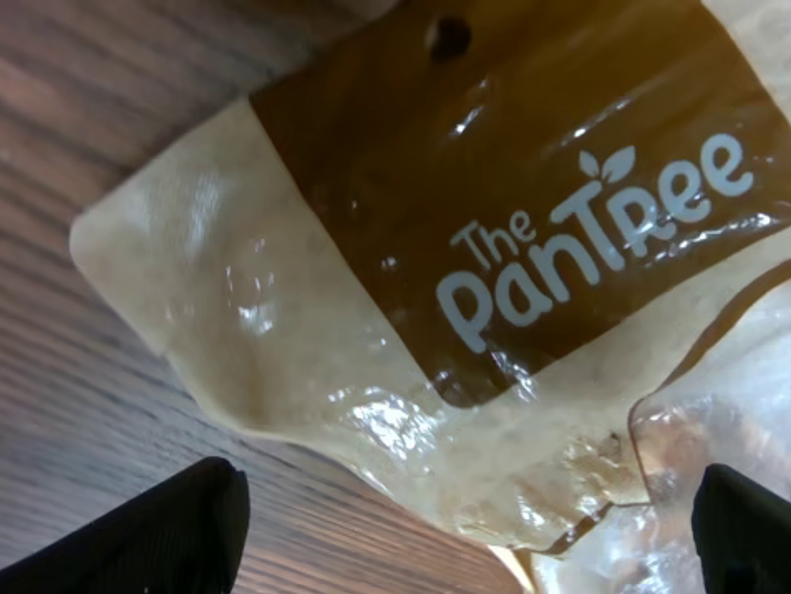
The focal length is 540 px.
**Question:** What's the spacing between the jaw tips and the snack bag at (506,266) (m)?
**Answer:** 0.041 meters

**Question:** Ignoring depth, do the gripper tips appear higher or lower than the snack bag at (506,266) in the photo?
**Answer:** lower

